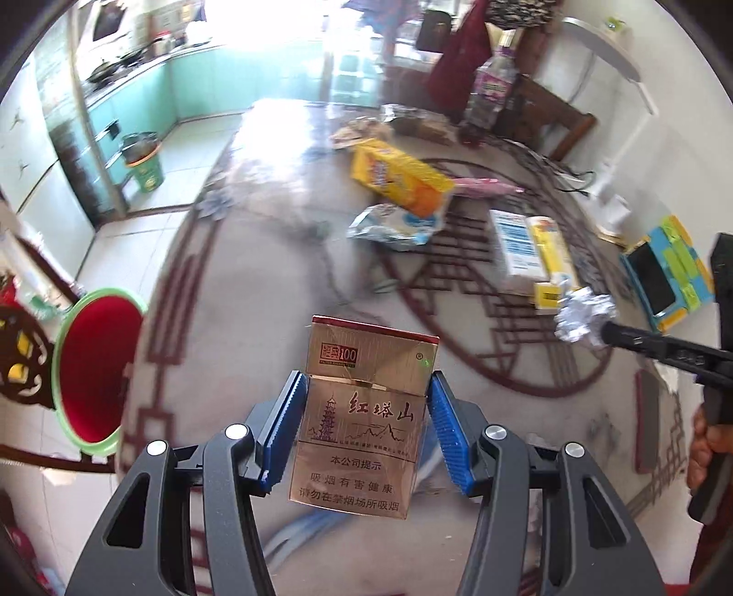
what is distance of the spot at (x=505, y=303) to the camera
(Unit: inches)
11.8 inches
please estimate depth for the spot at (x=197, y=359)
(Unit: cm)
21.1 centimeters
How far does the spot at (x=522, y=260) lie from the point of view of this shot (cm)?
28.2 centimeters
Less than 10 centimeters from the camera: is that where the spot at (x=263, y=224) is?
No
